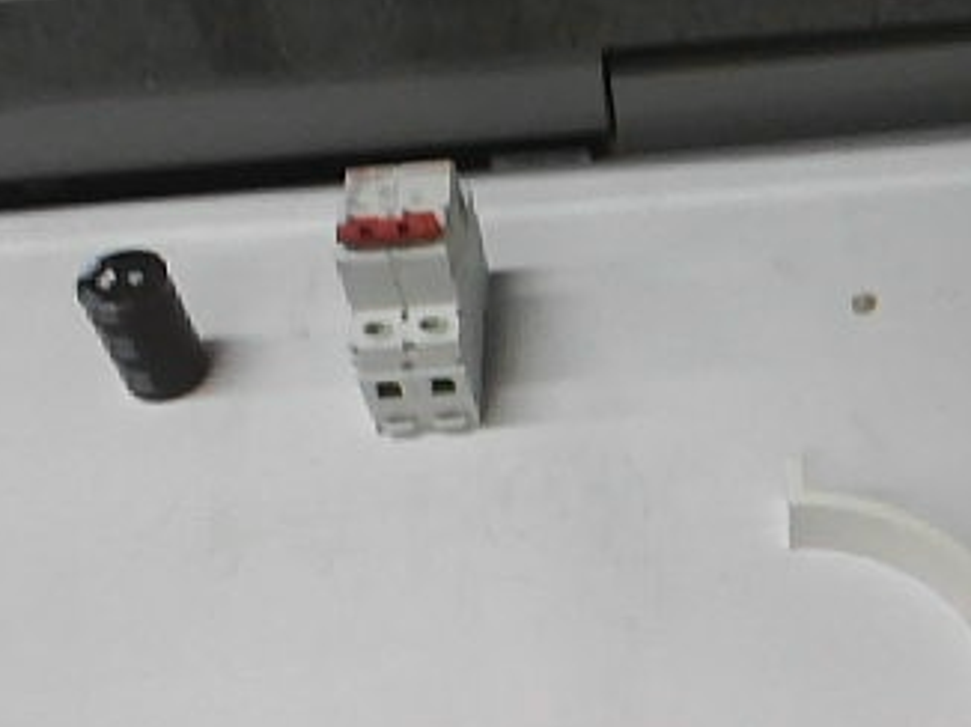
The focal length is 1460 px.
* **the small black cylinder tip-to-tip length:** 5.0 centimeters
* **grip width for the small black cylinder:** 2.8 centimeters
